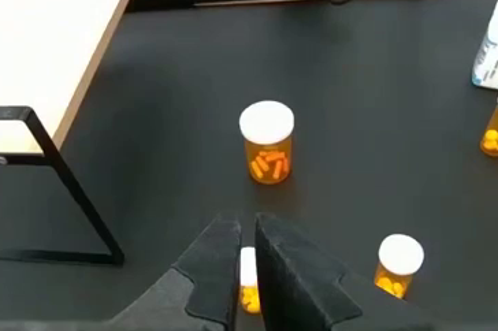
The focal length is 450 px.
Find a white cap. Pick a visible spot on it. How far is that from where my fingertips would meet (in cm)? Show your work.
Where the fingertips would meet: pixel (244, 239), depth ≈ 11.0 cm
White cap: pixel (268, 116), depth ≈ 37.7 cm
Forward = object depth - fingertip depth = 37.7 - 11.0 = 26.7 cm
Right of the fingertips ≈ 4.5 cm
Down from the fingertips ≈ -5.7 cm
Straight-line distance = sqrt(forward^2 + right^2 + down^2) = sqrt(26.7^2 + 4.5^2 + (-5.7)^2) = 27.7 cm
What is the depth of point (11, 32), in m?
0.38
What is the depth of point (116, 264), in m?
0.39
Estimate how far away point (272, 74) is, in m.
0.51
